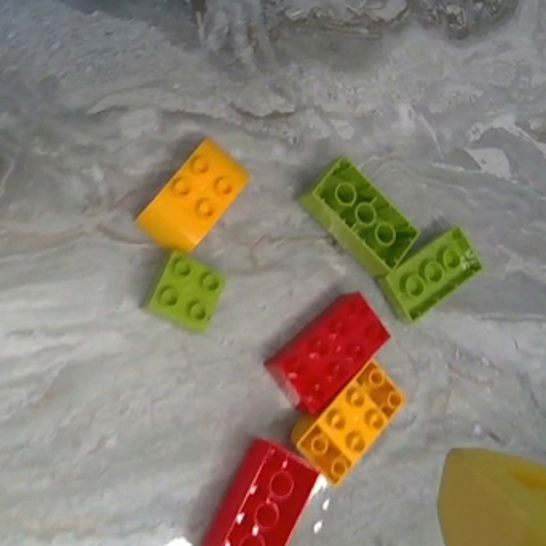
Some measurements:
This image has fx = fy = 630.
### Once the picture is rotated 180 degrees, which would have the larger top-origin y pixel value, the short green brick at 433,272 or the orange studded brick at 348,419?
The short green brick

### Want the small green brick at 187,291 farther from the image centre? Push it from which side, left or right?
Right

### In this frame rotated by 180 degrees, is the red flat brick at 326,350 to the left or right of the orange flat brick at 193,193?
Left

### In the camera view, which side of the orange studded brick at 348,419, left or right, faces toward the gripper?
Left

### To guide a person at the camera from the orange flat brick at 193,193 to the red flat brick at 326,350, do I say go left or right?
Right

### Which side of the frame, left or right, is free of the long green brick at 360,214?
Left

